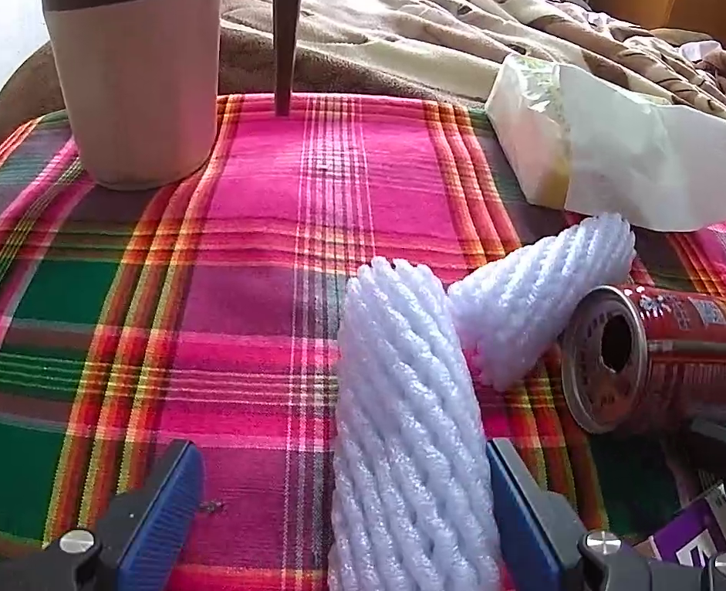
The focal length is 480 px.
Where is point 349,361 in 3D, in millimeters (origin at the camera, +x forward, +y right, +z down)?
(126, -3, 18)

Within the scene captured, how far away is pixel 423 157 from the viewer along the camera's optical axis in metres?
0.246

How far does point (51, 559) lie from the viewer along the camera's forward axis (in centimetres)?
6.0

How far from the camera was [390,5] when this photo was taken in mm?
728

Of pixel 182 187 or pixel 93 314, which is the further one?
pixel 182 187

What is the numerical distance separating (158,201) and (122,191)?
0.070ft

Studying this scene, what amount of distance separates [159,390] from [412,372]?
7.9 centimetres

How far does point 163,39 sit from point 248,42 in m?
0.285

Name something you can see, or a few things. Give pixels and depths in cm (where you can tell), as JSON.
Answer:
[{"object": "plaid tablecloth", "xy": [52, 331], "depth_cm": 14.1}, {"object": "tissue pack", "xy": [616, 145], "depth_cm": 20.7}, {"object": "white foam net sleeve", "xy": [410, 477]}]

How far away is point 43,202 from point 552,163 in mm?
244

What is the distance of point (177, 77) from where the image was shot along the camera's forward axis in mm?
177

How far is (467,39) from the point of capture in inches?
23.31

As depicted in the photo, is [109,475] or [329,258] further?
[329,258]

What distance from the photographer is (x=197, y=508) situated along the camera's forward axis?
11.3 centimetres

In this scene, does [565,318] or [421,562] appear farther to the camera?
[565,318]

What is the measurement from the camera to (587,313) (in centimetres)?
14.3

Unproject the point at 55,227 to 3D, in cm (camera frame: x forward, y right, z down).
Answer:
(17.7, -13.4, -3.2)

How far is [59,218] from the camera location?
0.594 feet
